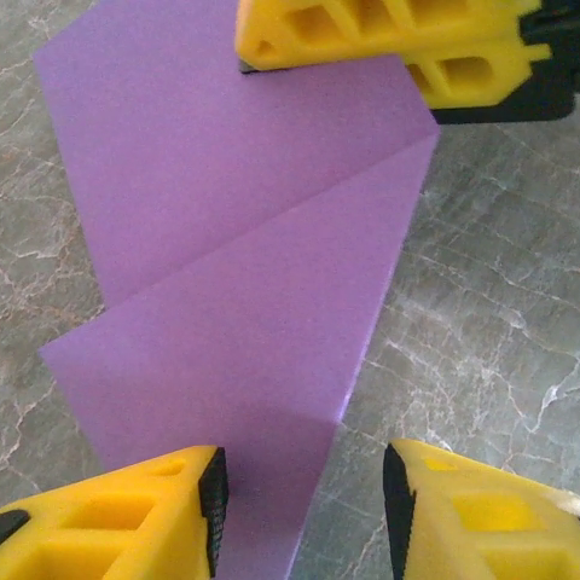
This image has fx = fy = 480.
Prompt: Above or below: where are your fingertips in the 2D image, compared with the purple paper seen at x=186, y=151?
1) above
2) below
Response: 2)

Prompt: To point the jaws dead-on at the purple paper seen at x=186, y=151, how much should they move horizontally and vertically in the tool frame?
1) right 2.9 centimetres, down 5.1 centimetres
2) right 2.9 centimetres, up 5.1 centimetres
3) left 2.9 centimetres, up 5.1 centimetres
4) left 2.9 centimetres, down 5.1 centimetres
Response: 3)

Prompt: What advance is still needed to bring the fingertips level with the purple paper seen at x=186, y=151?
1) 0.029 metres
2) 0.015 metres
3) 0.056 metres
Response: 3)

